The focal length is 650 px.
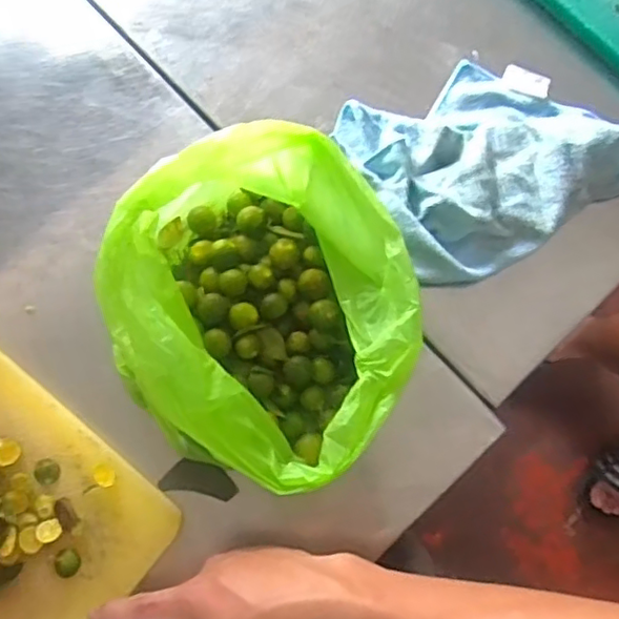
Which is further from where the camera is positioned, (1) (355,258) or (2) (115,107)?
(2) (115,107)

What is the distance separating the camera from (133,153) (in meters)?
0.579

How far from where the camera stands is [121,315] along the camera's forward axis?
44.7 centimetres

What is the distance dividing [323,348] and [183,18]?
341mm

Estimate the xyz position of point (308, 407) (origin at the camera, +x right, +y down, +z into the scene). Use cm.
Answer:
(-0.1, 7.9, 52.9)

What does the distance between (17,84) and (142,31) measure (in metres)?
0.127

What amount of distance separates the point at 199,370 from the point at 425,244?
0.225 metres

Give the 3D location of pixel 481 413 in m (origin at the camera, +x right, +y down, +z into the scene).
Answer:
(0.143, 0.087, 0.554)

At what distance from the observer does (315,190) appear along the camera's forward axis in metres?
0.490

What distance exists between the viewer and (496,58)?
2.037ft

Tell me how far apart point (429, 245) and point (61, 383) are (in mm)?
335

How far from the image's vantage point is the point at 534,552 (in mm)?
1281

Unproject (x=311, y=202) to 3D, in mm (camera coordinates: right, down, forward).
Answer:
(1, -82, 497)

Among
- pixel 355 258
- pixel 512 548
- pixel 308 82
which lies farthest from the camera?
pixel 512 548

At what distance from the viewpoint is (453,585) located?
0.417 metres

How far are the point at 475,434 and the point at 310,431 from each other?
0.141 metres

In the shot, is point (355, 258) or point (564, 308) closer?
point (355, 258)

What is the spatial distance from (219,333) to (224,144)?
14.5 cm

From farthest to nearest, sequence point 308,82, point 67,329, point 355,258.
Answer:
point 308,82
point 67,329
point 355,258

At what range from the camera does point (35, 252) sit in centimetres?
55.3

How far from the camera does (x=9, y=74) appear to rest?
578mm

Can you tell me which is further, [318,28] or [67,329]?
[318,28]

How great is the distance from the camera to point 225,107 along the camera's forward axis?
58.7 centimetres
